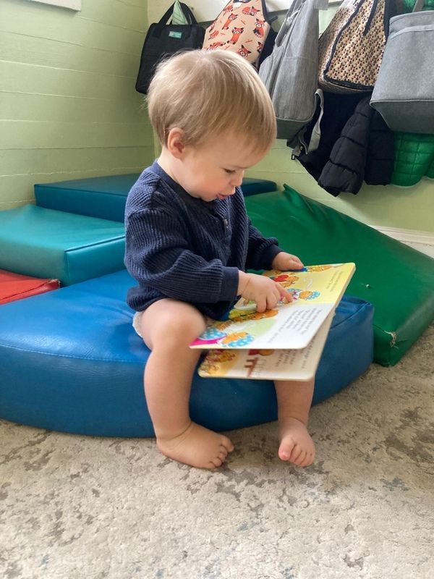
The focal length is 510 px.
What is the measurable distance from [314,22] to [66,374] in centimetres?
134

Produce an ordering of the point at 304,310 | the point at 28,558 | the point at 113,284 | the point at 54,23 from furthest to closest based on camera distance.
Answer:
the point at 54,23 > the point at 113,284 > the point at 304,310 > the point at 28,558

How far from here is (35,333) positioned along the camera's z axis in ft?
3.25

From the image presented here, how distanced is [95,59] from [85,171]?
47cm

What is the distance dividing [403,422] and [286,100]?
1.09 m

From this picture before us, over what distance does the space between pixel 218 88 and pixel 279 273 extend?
17.3 inches

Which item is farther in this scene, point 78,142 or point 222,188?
point 78,142

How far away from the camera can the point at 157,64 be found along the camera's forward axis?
2143 mm

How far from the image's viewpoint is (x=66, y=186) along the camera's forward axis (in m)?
1.91

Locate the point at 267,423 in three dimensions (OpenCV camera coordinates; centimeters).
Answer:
(10, 26, 100)

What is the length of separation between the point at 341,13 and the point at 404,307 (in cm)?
100

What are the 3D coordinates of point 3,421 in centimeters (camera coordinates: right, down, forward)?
(-43, 26, 102)

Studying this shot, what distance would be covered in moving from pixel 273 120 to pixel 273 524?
2.13 feet

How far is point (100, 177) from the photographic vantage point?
2.13 m

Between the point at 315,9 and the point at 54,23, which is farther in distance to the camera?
the point at 54,23

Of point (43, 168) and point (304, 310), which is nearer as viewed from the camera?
point (304, 310)

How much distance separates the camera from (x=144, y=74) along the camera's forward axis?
2178mm

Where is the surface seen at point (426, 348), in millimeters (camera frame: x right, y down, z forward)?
(540, 152, 1322)

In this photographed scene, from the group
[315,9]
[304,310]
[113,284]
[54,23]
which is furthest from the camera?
[54,23]

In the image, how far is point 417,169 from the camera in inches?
67.1

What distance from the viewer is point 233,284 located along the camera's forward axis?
0.90m

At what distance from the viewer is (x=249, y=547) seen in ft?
2.35

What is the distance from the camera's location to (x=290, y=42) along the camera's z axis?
1.65 m
